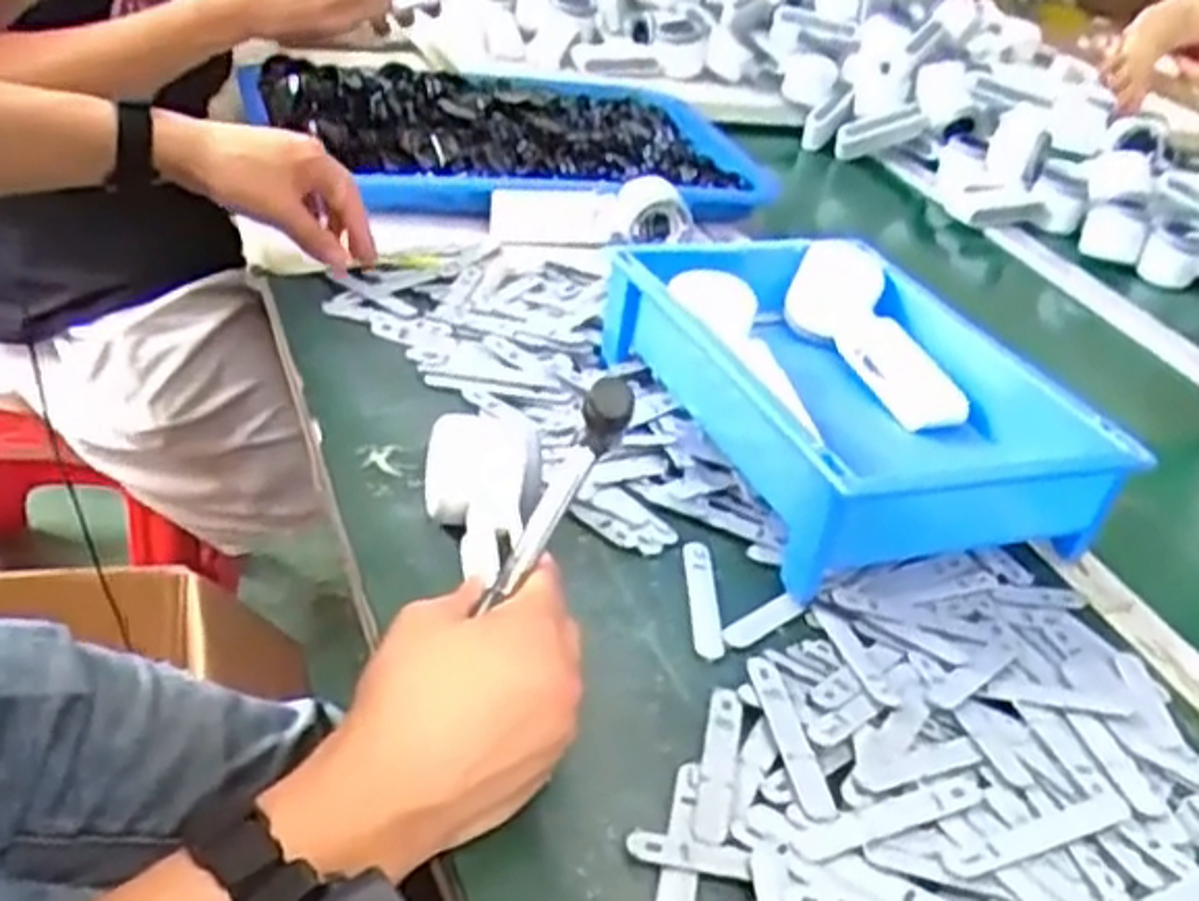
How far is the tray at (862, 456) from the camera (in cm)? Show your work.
Edges: (631, 246), (1061, 554)
Actual size ~ 33.7 cm
Apparent size = sqrt((1061 - 631)**2 + (554 - 246)**2) = 529 px
Focal length ~ 1190 px
Depth = focal length * actual size / apparent size = 1190 * 33.7 / 529 = 75.8 cm
